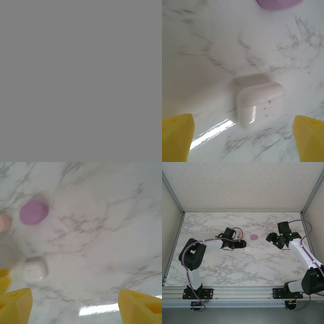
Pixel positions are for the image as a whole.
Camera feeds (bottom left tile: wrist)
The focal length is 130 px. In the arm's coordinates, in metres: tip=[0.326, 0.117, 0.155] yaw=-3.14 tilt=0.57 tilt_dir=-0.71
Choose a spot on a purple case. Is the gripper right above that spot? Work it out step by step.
Purple case: at (34, 212)
Spot straight below the gripper: (113, 257)
Offset right in the image ≈ -0.142 m
Offset up in the image ≈ 0.079 m
Image right, in the arm's axes = (cos(yaw), sin(yaw)) = (cos(-3.14), sin(-3.14)) = (-1.000, -0.002)
Image up, in the arm's axes = (-sin(yaw), cos(yaw)) = (0.002, -1.000)
Move = offset right * image right + offset up * image up = -0.142 * (-1.000, -0.002) + 0.079 * (0.002, -1.000) = (0.142, -0.079) m
Goal = tip + move = (0.326, 0.117) + (0.142, -0.079) = (0.468, 0.038) m
Distance to move = sqrt(0.142^2 + (-0.079)^2) = 0.162 m
Lined up (within 0.02 m)? 0.162 >= 0.02, so no
